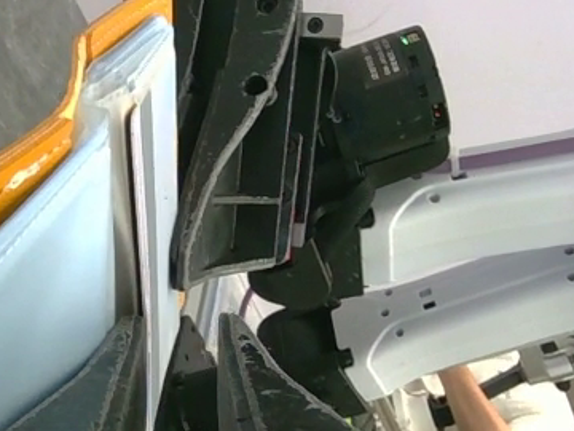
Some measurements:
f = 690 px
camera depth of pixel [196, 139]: 22.0cm
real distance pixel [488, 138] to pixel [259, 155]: 54.9cm
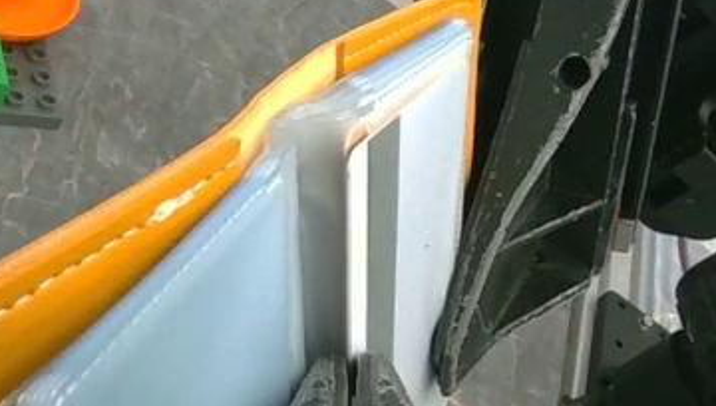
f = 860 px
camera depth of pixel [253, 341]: 12.0cm
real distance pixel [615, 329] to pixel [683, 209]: 28.0cm
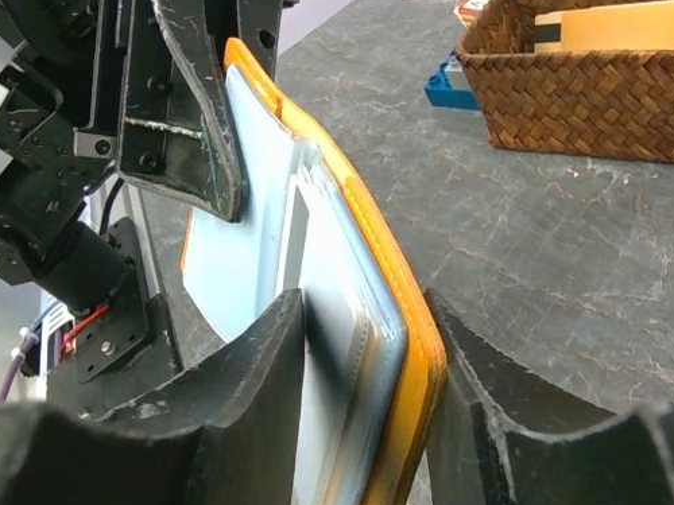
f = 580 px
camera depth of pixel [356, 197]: 13.5cm
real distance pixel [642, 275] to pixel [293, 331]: 23.6cm
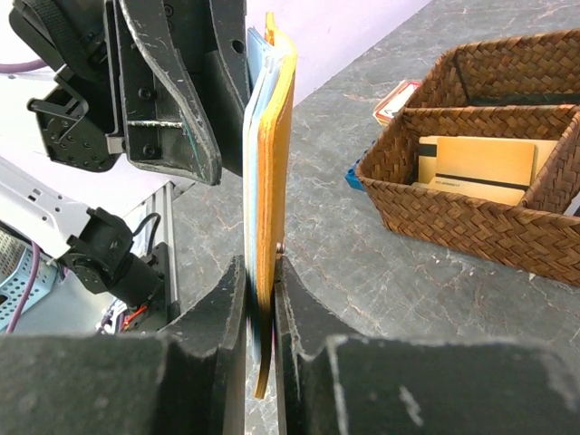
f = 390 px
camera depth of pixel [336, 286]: 39.7cm
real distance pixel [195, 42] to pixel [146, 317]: 42.5cm
